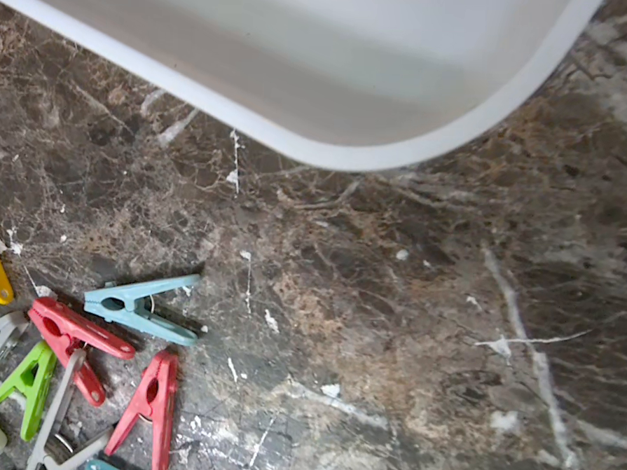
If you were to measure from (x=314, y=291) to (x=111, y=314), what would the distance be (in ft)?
0.293

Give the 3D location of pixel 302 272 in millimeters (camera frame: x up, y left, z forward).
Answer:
(-15, 6, 203)

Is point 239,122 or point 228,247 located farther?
point 228,247

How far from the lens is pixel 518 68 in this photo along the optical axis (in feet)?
0.457

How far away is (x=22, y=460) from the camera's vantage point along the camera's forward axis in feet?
0.690

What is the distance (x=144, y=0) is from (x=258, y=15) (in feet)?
0.170

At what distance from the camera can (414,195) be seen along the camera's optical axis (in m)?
0.201

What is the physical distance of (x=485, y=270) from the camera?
20.0cm

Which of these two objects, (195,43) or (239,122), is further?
(195,43)

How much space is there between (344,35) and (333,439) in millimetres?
151

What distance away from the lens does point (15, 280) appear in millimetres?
211

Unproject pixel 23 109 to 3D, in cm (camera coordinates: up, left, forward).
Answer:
(6.0, 14.2, 21.0)

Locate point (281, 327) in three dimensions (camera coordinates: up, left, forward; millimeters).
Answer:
(-37, 15, 204)

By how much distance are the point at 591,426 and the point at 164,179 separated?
184 mm

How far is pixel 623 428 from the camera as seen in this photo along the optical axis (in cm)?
19.8

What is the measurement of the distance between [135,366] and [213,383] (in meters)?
0.039

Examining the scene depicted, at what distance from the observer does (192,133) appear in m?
0.206

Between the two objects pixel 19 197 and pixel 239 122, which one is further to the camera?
pixel 19 197

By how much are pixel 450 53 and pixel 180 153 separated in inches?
4.21

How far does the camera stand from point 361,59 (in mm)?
199

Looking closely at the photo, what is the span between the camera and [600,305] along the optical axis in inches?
7.81
